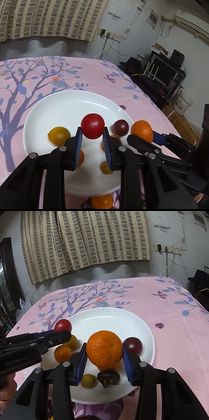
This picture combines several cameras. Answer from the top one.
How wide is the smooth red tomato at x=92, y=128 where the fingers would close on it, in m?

Side to side, the width of the smooth red tomato at x=92, y=128 is about 0.028 m.

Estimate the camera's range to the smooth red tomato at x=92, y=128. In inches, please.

Relative to the camera, the smooth red tomato at x=92, y=128 sits at a depth of 4.2 in.

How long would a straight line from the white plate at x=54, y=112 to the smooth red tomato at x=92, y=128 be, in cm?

The direct distance between the white plate at x=54, y=112 and the smooth red tomato at x=92, y=128 works out to 14.5 cm.

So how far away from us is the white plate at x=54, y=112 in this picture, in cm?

From the lens, the white plate at x=54, y=112 is about 22.2 cm away.

